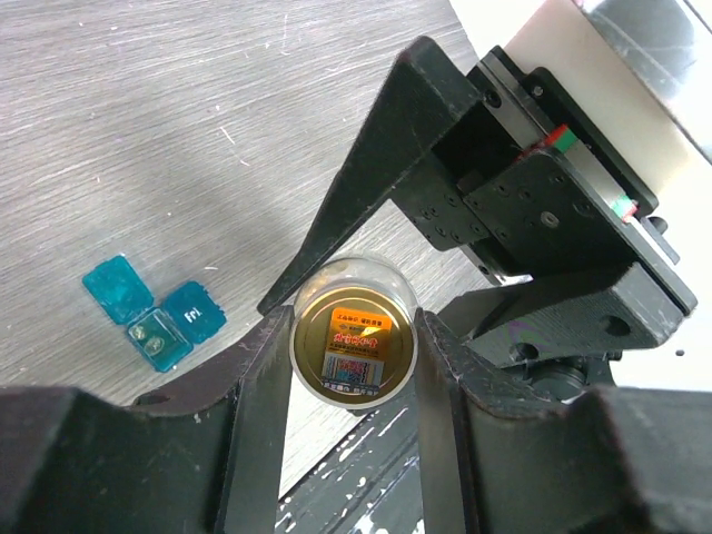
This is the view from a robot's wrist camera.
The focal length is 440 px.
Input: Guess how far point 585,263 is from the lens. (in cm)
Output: About 13.0 cm.
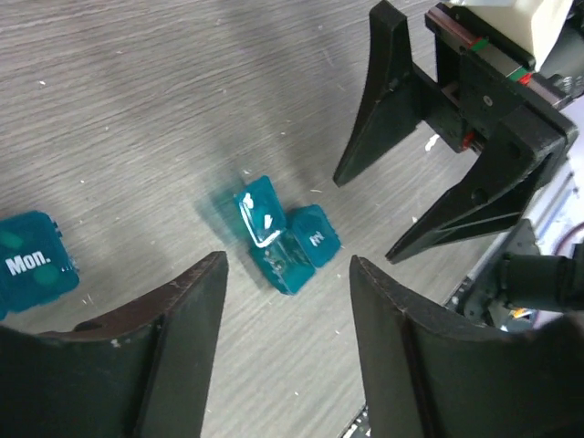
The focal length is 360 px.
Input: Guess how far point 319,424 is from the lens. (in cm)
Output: About 26.8 cm.
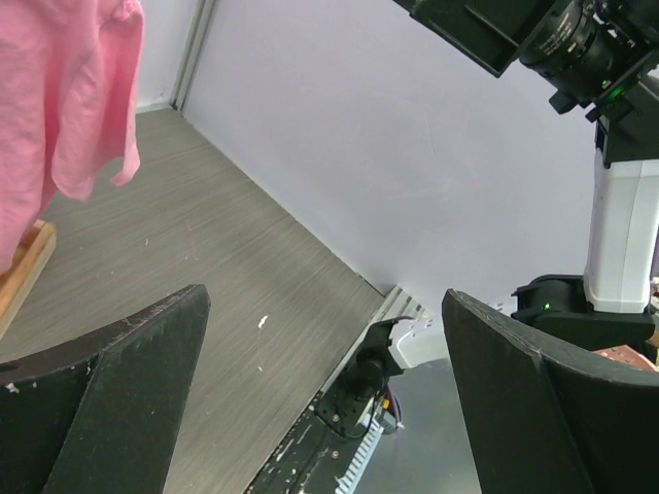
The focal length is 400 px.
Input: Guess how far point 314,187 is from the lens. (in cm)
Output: About 94.9 cm.
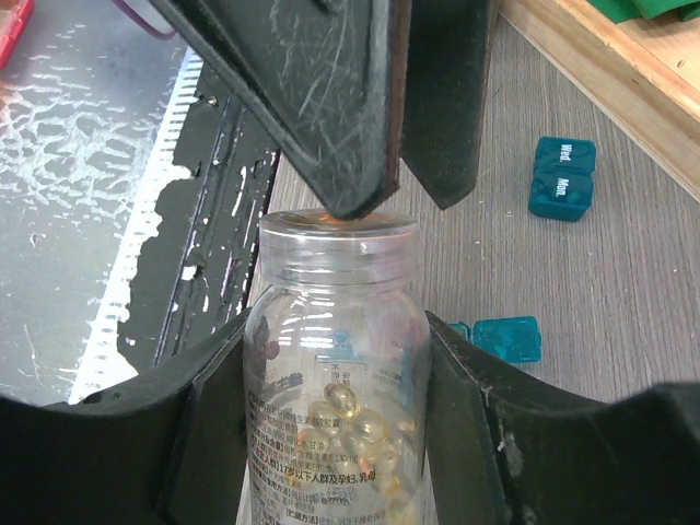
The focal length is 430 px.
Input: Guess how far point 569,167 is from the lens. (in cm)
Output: About 30.5 cm.
